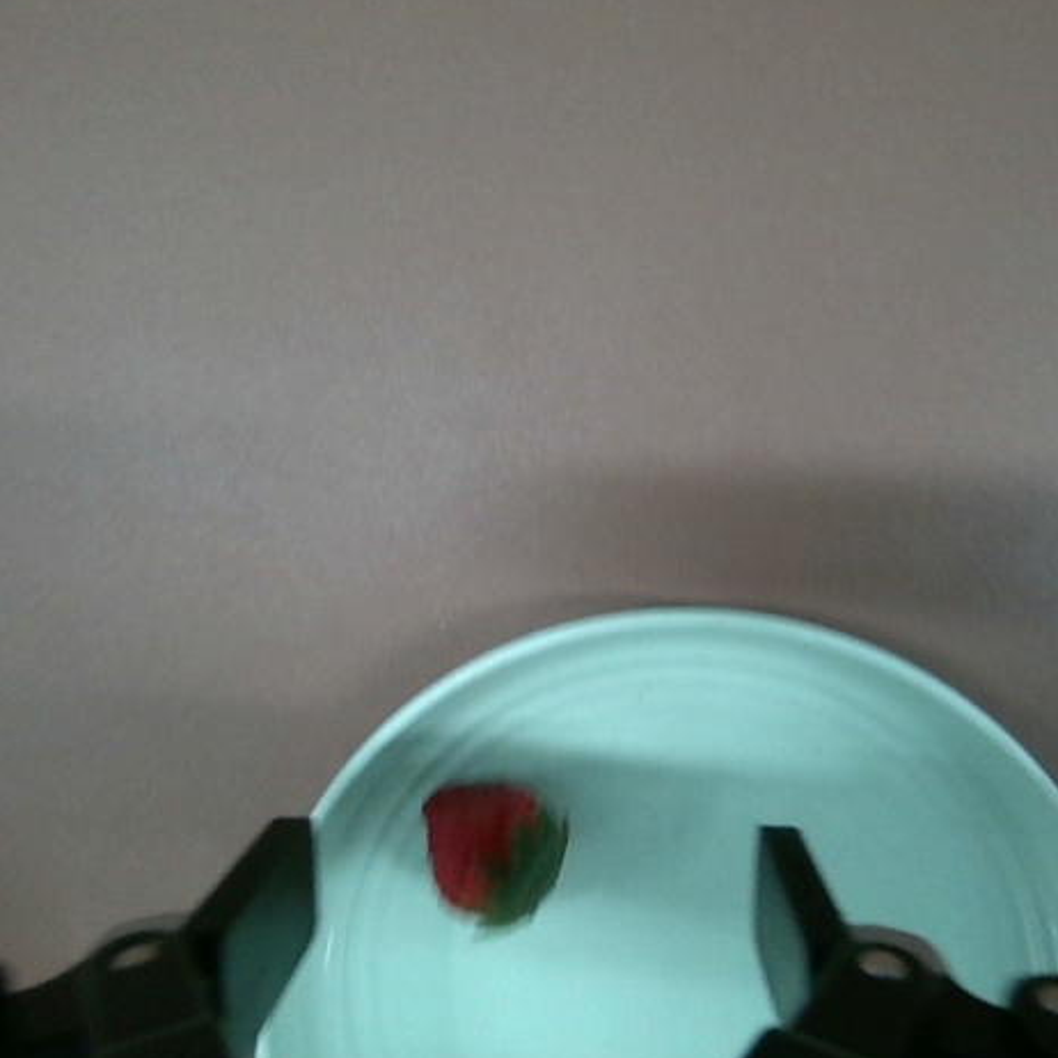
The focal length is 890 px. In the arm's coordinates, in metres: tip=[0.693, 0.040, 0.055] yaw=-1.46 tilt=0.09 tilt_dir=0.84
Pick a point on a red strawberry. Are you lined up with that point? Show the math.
Red strawberry: at (493, 853)
Where the gripper would land: (557, 815)
Offset right in the picture ≈ -0.014 m
Offset up in the picture ≈ -0.007 m
Picture right, in the arm's axes = (cos(yaw), sin(yaw)) = (cos(-1.46), sin(-1.46)) = (0.111, -0.994)
Picture up, in the arm's axes = (-sin(yaw), cos(yaw)) = (0.994, 0.111)
Move = offset right × picture right + offset up × picture up = -0.014 × (0.111, -0.994) + (-0.007) × (0.994, 0.111) = (-0.009, 0.013) m
New position = tip + move = (0.693, 0.040) + (-0.009, 0.013) = (0.684, 0.053) m
Distance to move = √((-0.009)² + 0.013²) = 0.016 m
Lined up (within 0.02 m)? 0.016 < 0.02, so yes
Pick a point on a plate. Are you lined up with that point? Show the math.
Plate: at (882, 747)
Where the gripper would land: (557, 815)
Offset right in the picture ≈ 0.076 m
Offset up in the picture ≈ 0.013 m
Picture right, in the arm's axes = (cos(yaw), sin(yaw)) = (cos(-1.46), sin(-1.46)) = (0.111, -0.994)
Picture up, in the arm's axes = (-sin(yaw), cos(yaw)) = (0.994, 0.111)
Move = offset right × picture right + offset up × picture up = 0.076 × (0.111, -0.994) + 0.013 × (0.994, 0.111) = (0.021, -0.074) m
New position = tip + move = (0.693, 0.040) + (0.021, -0.074) = (0.714, -0.034) m
Distance to move = √(0.021² + (-0.074)²) = 0.077 m
Lined up (within 0.02 m)? 0.077 ≥ 0.02, so no
